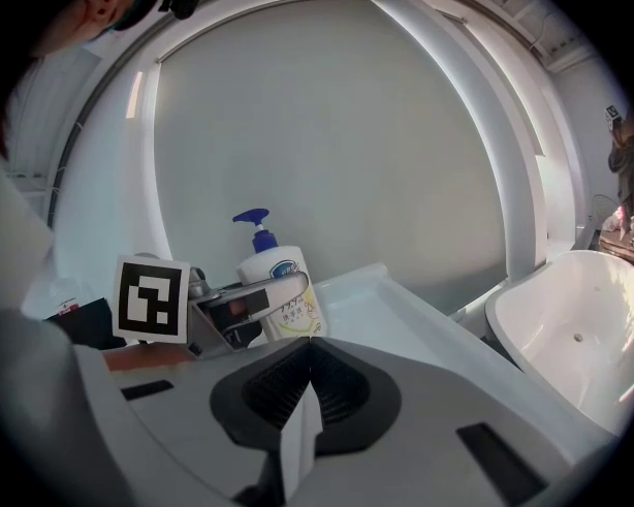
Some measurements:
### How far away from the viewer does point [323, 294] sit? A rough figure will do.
0.37m.

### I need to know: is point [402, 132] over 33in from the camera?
No.

